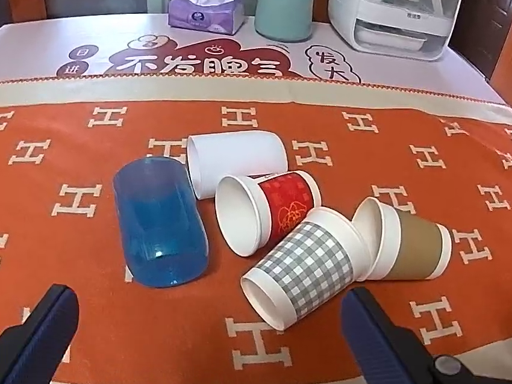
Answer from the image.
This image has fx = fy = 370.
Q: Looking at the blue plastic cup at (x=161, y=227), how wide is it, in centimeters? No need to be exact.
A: approximately 7 cm
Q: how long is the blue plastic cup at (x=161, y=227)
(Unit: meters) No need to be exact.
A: approximately 0.12 m
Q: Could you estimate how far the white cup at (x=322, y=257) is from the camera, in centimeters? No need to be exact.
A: approximately 27 cm
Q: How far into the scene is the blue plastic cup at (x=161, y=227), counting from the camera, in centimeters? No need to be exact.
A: approximately 29 cm
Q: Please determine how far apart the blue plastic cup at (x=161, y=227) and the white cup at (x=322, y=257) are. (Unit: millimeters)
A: approximately 128 mm
